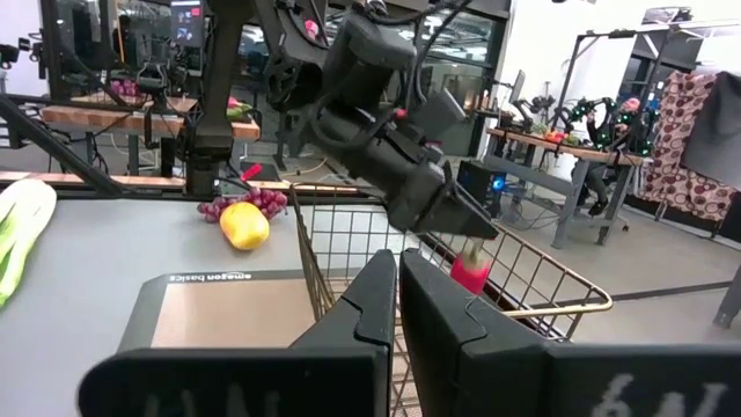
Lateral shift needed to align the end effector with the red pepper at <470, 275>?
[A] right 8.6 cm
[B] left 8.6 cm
[A]
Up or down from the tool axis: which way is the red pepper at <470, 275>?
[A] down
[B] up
[A]
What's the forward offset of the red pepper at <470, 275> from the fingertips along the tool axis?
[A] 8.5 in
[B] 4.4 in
[A]
